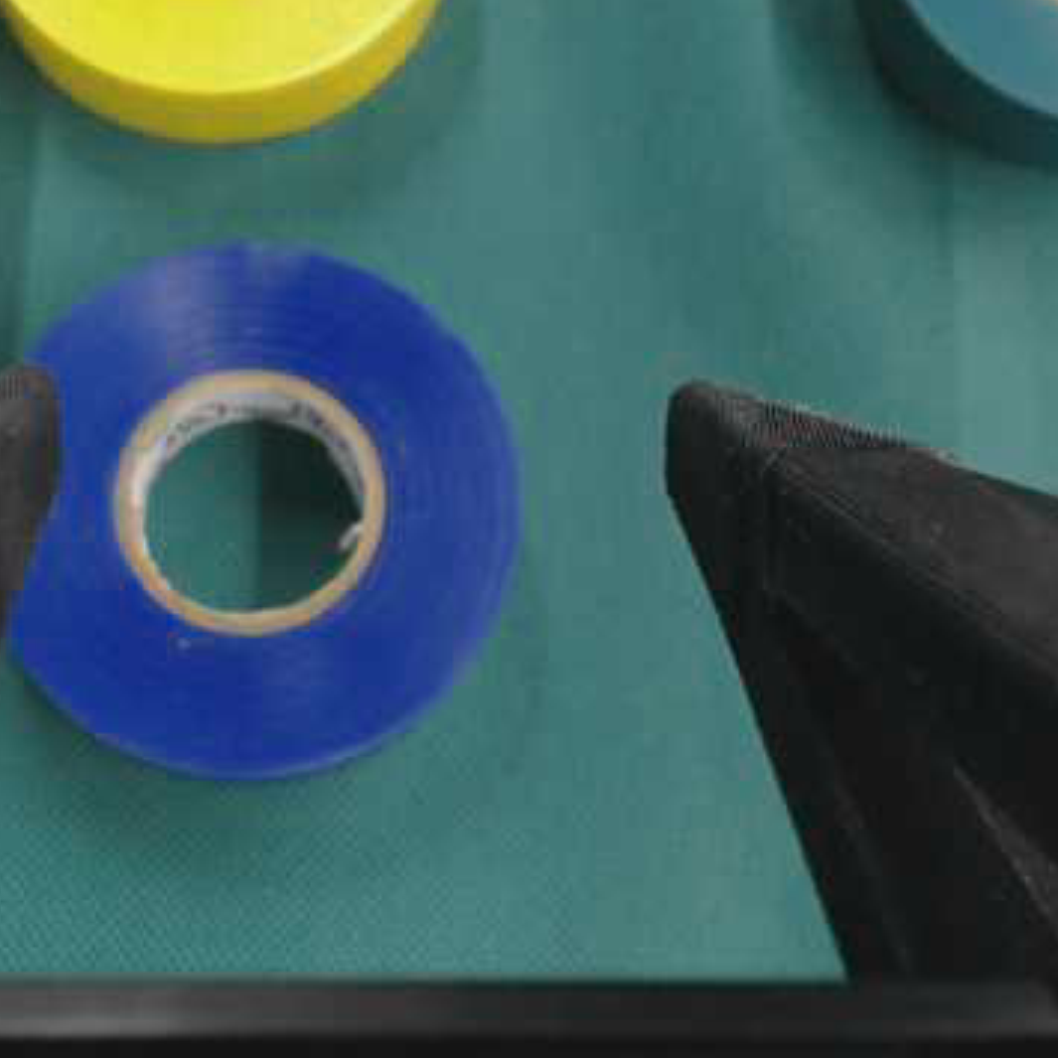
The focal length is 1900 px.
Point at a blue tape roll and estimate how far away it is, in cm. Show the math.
Location: (195, 344)
Edge pixels: (247, 776), (291, 251)
Span in pixels = √((291 - 247)² + (776 - 251)²) = 527 px
Actual span ≈ 7.3 cm
Depth = focal length × actual span / span in pixels = 1900 × 7.3 / 527 = 26.3 cm
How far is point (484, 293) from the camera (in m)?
0.287
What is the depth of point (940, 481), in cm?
11.3
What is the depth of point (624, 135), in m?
0.296
